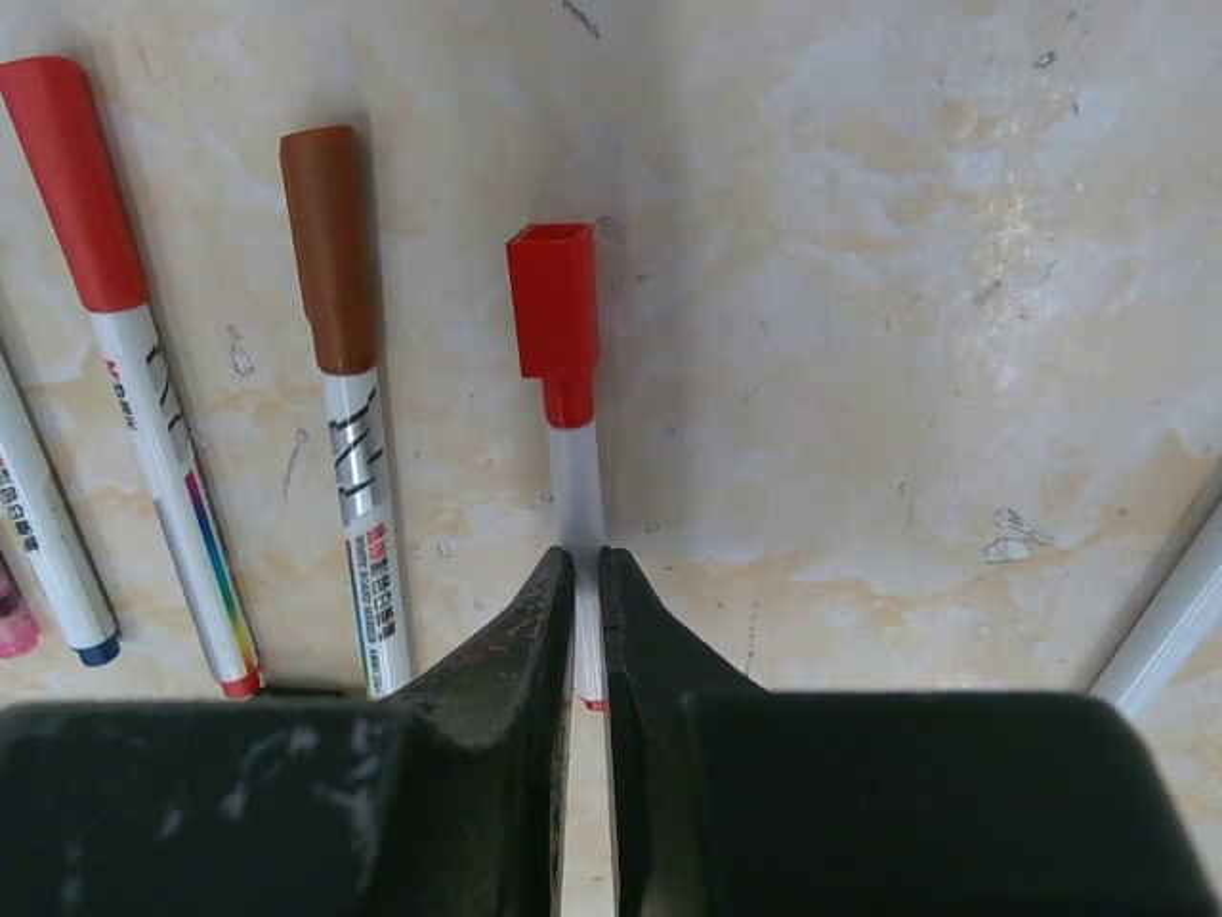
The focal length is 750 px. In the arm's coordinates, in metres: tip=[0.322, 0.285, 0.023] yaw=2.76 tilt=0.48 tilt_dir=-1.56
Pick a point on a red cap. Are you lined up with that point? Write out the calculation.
Red cap: pixel (44, 90)
Where the gripper would land: (594, 561)
Gap right in the picture ≈ -0.090 m
Gap up in the picture ≈ 0.084 m
Picture right, in the arm's axes = (cos(yaw), sin(yaw)) = (cos(2.76), sin(2.76)) = (-0.928, 0.372)
Picture up, in the arm's axes = (-sin(yaw), cos(yaw)) = (-0.372, -0.928)
Move = gap right × picture right + gap up × picture up = -0.090 × (-0.928, 0.372) + 0.084 × (-0.372, -0.928) = (0.052, -0.111) m
Goal = tip + move = (0.322, 0.285) + (0.052, -0.111) = (0.374, 0.174) m
Length of the move = √(0.052² + (-0.111)²) = 0.123 m
Lined up (within 0.02 m)? 0.123 ≥ 0.02, so no
